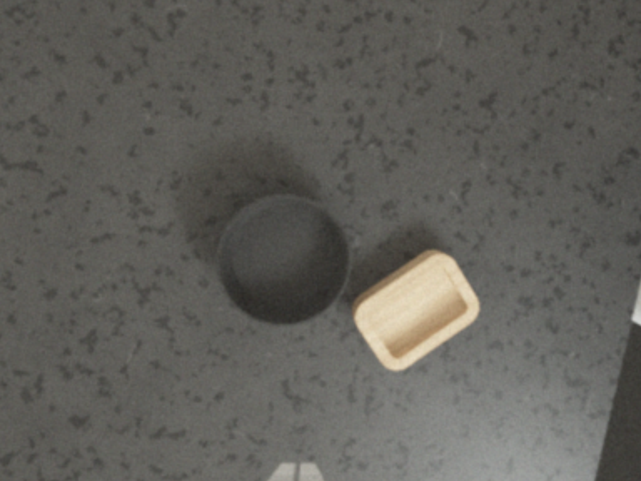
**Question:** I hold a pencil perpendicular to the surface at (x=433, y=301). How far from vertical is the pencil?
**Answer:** 0 deg

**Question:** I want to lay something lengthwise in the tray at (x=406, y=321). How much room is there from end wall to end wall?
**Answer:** 6.2 centimetres

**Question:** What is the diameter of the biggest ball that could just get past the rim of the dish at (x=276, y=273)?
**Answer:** 8.0 centimetres

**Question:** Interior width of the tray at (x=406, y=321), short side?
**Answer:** 4.0 centimetres

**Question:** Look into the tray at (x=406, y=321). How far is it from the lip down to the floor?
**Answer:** 0.8 centimetres

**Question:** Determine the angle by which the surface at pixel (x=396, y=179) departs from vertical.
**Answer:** 90 deg

